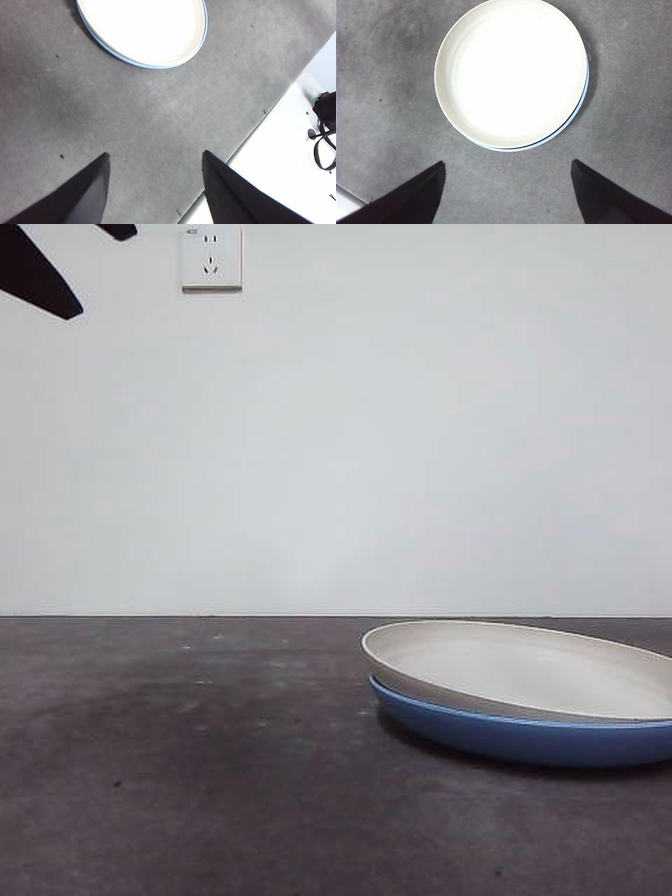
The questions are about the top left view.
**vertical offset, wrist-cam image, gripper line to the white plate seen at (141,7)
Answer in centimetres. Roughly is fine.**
up: 5 cm

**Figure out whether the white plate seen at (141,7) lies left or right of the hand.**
left

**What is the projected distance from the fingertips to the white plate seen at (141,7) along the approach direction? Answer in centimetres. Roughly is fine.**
32 cm

